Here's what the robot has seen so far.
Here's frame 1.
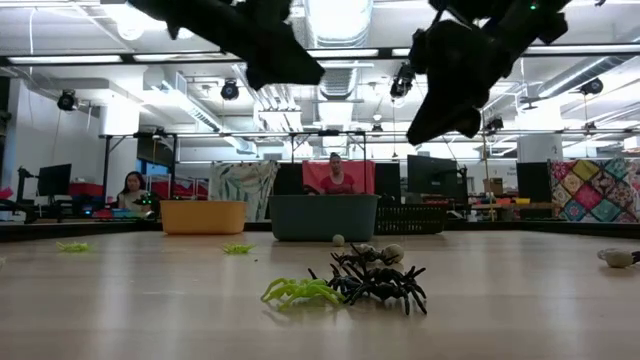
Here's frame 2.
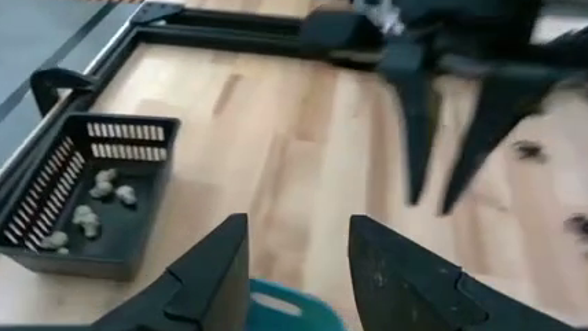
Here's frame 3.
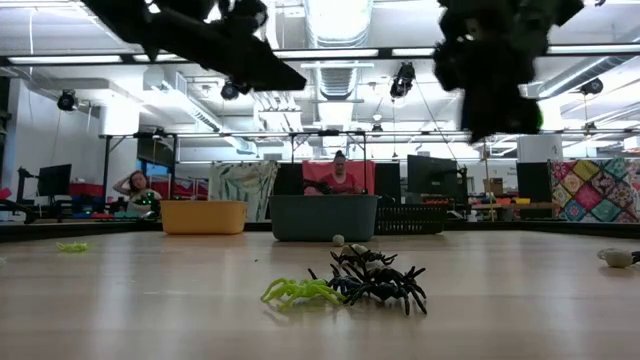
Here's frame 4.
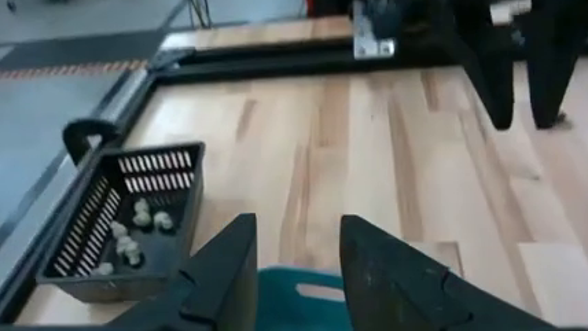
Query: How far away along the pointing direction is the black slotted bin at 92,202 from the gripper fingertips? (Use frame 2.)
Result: 270 millimeters in the pointing direction.
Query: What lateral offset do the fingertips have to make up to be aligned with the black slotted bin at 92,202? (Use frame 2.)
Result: Roughly 163 millimeters to the left.
